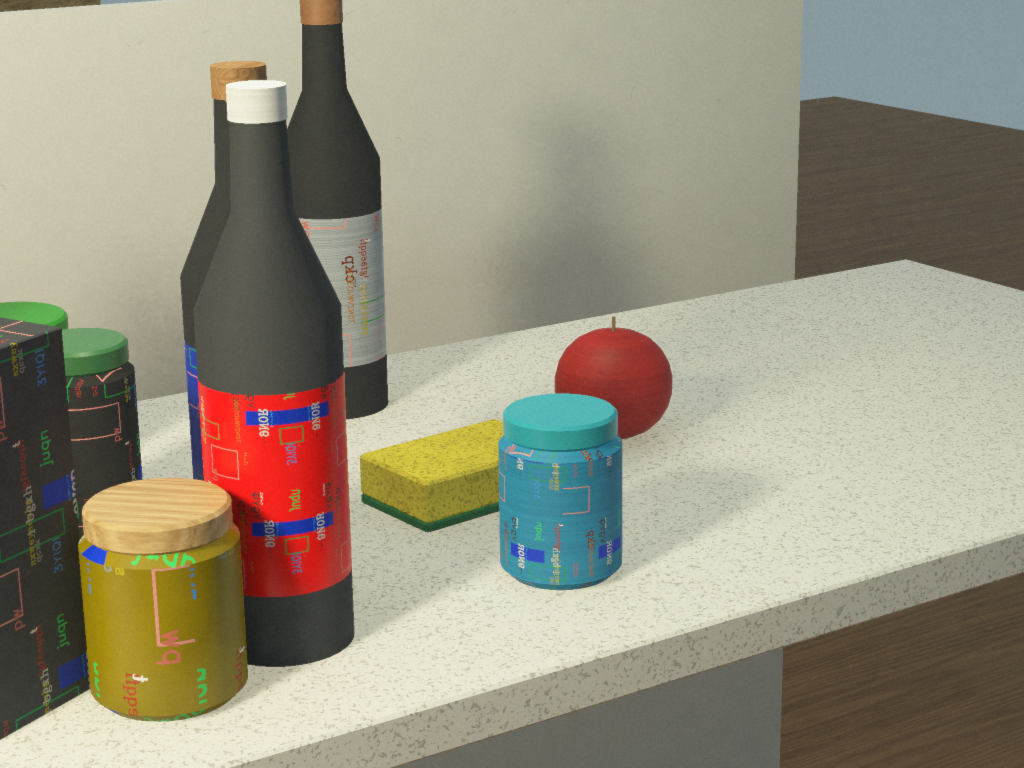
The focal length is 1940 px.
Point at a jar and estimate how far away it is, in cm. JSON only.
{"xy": [163, 599], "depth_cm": 93.6}
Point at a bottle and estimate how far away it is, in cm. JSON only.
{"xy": [276, 398], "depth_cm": 97.7}
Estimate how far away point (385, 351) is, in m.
1.436
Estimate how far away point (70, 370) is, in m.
1.153
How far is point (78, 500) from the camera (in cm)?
117.4
